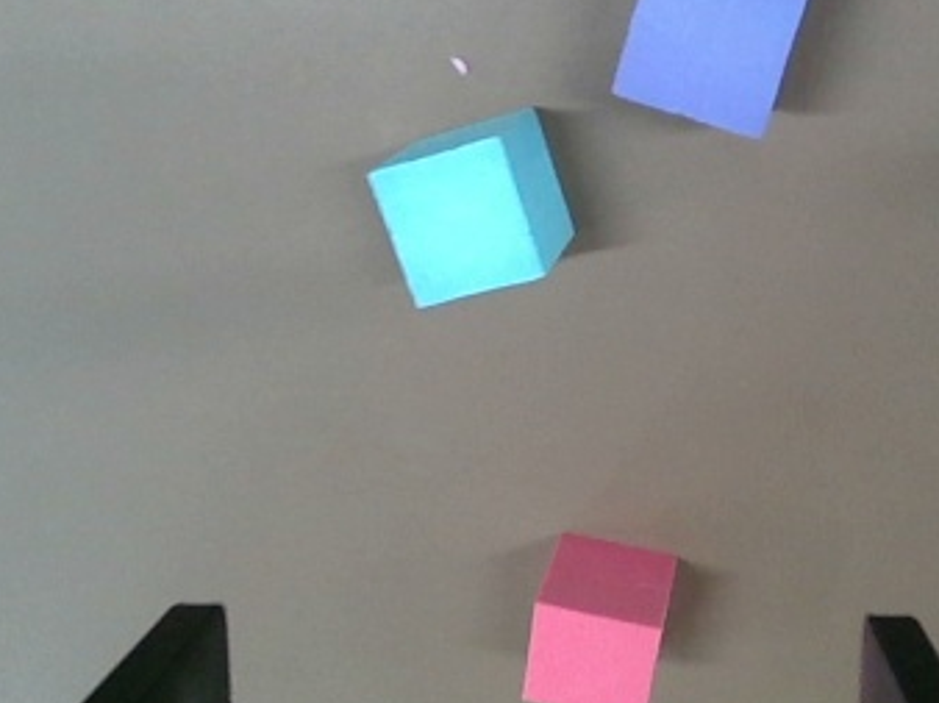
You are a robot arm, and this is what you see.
<question>From where the camera stands, is the purple cube at pixel (712,31) or the red cube at pixel (607,629) closer? Tell me briefly.</question>
<answer>The purple cube is closer to the camera.</answer>
<question>If you measured straight from the light-blue cube at pixel (468,212) to the red cube at pixel (607,629) with a ruler, what would you get? Tell me briefly.</question>
<answer>About 20.8 cm, straight-line.</answer>
<question>Tell me how wide the light-blue cube at pixel (468,212) is. Tell me briefly.</question>
<answer>I'd put it at 7.7 cm.</answer>
